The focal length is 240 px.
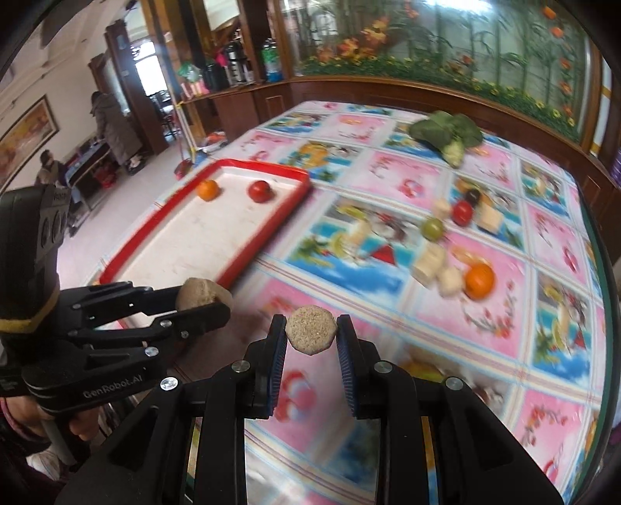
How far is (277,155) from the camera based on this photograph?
42.1 centimetres

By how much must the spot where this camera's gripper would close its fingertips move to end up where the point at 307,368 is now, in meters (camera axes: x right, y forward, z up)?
(-0.002, 0.055, -0.054)

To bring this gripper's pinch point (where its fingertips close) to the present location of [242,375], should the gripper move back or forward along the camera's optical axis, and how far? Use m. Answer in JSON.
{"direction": "back", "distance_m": 0.057}

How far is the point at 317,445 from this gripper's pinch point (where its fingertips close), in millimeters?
106

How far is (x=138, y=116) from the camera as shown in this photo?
92.52 inches

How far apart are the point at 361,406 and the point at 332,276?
0.18m

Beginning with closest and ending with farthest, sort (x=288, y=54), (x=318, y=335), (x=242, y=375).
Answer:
(x=242, y=375) < (x=318, y=335) < (x=288, y=54)

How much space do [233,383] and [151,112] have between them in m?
4.05

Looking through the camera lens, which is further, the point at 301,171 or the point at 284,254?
the point at 301,171

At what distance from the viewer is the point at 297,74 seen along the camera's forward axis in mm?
1160

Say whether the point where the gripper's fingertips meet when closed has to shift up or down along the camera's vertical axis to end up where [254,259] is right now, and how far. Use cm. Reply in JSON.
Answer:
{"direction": "up", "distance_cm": 3.6}

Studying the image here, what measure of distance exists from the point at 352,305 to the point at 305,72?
149.4 cm

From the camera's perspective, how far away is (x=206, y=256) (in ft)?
0.90

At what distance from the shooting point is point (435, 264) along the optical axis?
7.79 inches

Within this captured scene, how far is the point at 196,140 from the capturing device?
1859 millimetres

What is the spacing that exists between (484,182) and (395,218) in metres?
0.20

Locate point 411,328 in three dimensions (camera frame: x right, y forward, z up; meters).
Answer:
(0.091, 0.191, -0.061)

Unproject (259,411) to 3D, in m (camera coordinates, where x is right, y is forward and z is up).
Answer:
(-0.015, 0.062, -0.048)

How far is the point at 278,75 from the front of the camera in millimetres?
1156

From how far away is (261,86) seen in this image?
1192mm

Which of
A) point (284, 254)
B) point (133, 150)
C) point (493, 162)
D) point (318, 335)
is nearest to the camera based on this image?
point (318, 335)

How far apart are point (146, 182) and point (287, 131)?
8.815ft

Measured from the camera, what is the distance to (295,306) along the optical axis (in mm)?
222

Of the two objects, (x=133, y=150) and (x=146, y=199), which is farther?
(x=133, y=150)

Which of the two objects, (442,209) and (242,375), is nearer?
(242,375)

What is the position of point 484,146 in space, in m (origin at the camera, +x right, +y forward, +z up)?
(0.362, 0.350, 0.231)

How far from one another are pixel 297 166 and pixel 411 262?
9.89 inches
